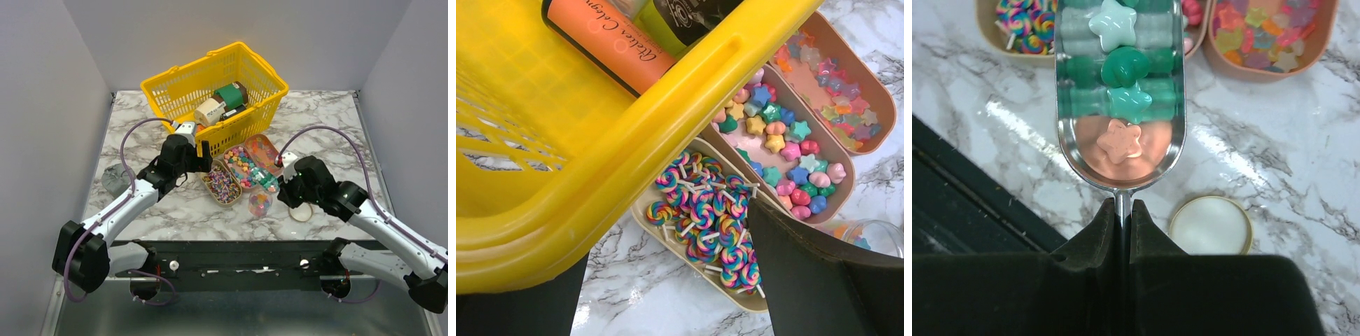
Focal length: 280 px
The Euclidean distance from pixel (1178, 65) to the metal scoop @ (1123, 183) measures 58 millimeters.
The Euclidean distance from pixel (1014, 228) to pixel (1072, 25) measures 255 millimeters.
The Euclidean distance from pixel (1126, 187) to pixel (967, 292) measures 91 millimeters.
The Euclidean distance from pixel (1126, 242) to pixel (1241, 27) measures 250 millimeters.
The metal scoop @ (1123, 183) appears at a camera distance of 123 millimeters.
